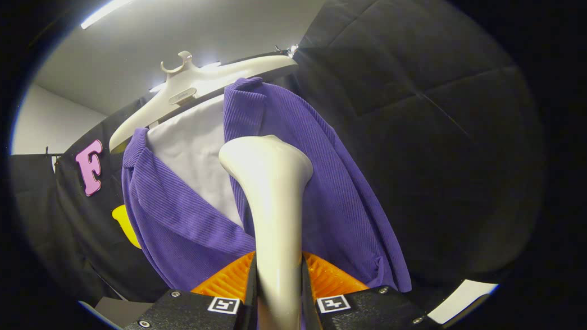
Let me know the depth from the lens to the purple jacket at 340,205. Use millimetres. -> The purple jacket at 340,205 has a depth from the camera of 212 millimetres.
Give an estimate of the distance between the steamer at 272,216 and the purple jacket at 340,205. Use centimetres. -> The steamer at 272,216 and the purple jacket at 340,205 sit about 11.8 centimetres from each other.
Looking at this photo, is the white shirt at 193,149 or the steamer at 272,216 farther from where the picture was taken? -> Comparing the white shirt at 193,149 with the steamer at 272,216, the object at greater depth is the white shirt.
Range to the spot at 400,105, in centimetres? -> Measured from the camera, the spot at 400,105 is 53.0 centimetres away.
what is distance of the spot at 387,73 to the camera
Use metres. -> The z-distance from the camera to the spot at 387,73 is 0.512 metres.
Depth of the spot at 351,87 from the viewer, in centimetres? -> Looking through the camera, the spot at 351,87 is about 70.6 centimetres away.
